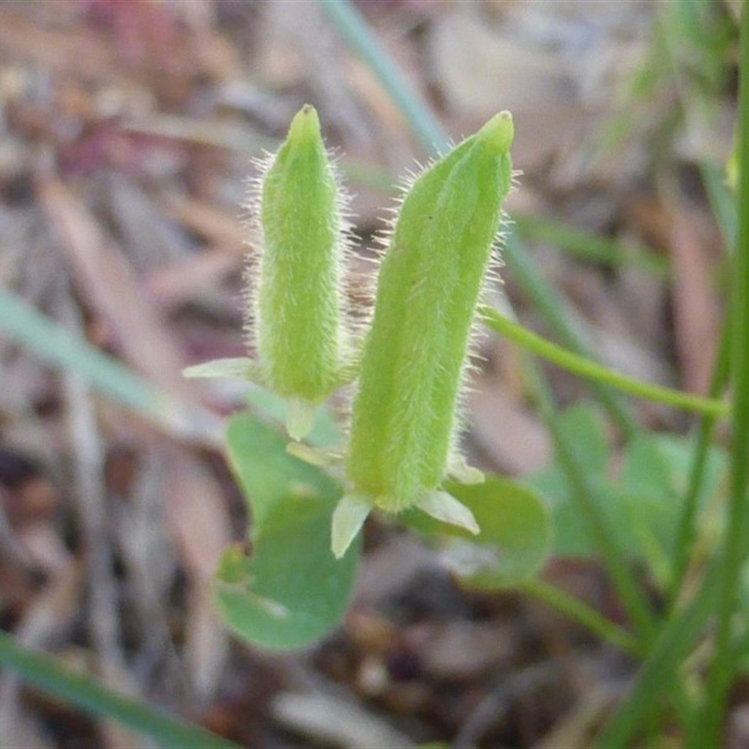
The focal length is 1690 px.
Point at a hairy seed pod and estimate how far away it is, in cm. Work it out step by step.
Pixel: (422, 336)
Edges: (340, 553), (497, 115)
Apparent size = √((497 - 340)² + (553 - 115)²) = 465 px
Actual size ≈ 1.4 cm
Depth = focal length × actual size / apparent size = 1690 × 1.4 / 465 = 5.1 cm
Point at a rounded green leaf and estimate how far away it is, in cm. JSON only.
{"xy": [282, 546], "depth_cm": 6.4}
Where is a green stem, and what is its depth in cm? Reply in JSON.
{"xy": [596, 369], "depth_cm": 6.0}
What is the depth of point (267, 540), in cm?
6.4
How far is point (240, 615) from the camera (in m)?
0.06
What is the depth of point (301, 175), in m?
0.05
